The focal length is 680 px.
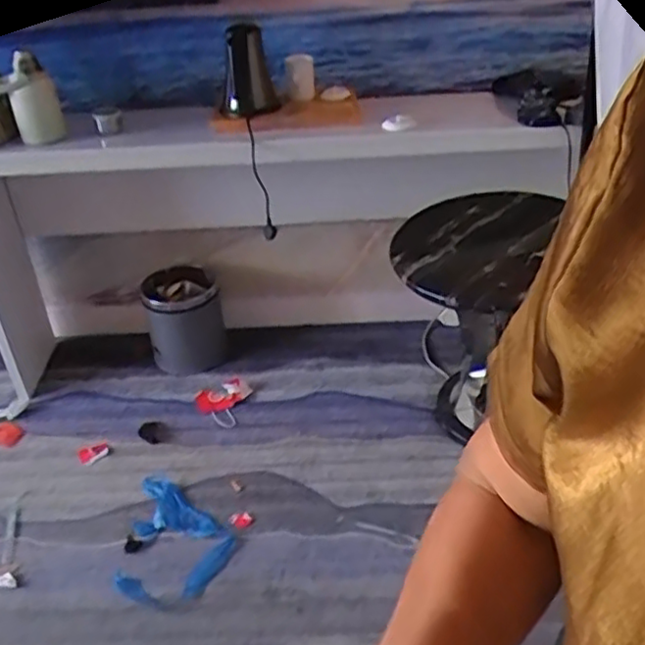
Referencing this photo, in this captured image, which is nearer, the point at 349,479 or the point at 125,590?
the point at 125,590

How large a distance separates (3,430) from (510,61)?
1.75 m

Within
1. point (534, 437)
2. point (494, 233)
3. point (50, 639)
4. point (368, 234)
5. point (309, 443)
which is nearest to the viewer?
point (534, 437)

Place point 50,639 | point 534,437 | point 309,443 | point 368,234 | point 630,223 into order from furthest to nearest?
point 368,234 > point 309,443 > point 50,639 > point 534,437 > point 630,223

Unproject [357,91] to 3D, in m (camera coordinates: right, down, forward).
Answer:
(0.095, -0.631, 1.849)

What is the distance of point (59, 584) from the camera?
4.846 ft

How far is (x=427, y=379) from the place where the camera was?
204.3cm

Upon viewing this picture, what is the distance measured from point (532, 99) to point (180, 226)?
1074 millimetres

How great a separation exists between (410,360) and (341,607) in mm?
901

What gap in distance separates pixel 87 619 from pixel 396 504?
2.375ft

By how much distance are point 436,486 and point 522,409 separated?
136.7 centimetres

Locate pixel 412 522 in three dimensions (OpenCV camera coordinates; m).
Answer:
(0.210, 0.470, 1.586)

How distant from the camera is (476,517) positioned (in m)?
0.40

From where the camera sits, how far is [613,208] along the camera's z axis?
0.24 m

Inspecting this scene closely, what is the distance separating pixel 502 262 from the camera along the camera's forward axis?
145.8 centimetres

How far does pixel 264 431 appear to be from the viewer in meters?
1.86

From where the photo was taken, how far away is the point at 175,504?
64.96 inches

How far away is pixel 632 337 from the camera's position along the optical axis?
231 mm

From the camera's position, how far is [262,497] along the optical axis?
1648mm

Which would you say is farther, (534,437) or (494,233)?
(494,233)

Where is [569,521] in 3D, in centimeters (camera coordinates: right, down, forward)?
(9.9, 8.0, 27.1)

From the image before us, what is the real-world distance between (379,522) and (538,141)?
1184 mm
